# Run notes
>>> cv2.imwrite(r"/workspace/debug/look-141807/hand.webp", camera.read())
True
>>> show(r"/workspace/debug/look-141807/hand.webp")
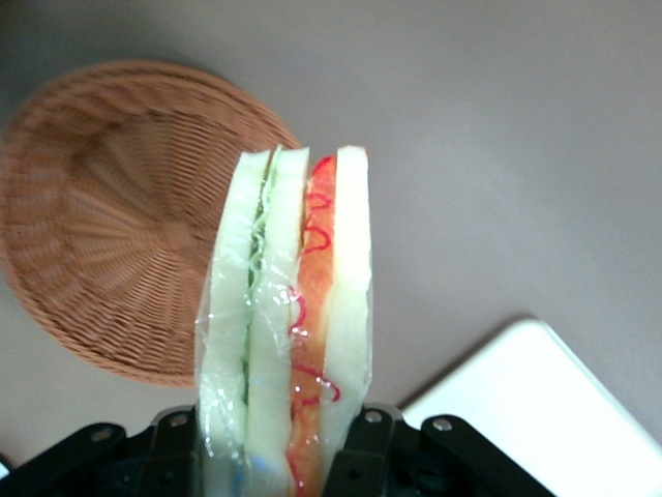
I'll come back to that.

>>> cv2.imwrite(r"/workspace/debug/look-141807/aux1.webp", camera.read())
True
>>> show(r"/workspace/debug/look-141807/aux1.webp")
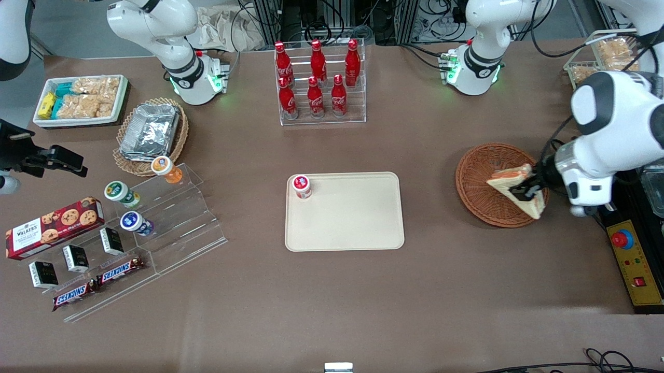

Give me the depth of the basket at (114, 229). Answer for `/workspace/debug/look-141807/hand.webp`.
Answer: 38.4 centimetres
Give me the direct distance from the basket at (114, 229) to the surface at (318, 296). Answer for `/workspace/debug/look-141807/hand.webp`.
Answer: 34.6 centimetres
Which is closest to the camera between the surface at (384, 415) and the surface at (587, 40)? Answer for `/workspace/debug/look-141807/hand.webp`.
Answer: The surface at (384, 415)
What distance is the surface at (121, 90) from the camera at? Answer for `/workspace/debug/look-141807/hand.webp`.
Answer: 31.5 centimetres
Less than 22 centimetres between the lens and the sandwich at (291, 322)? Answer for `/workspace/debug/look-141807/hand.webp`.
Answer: Yes
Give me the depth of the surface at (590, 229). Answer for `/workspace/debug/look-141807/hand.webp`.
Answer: 41.0 centimetres
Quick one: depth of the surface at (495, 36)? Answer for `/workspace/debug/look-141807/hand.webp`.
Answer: 34.7 centimetres
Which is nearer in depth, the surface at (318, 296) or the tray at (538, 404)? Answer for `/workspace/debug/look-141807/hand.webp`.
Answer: The surface at (318, 296)
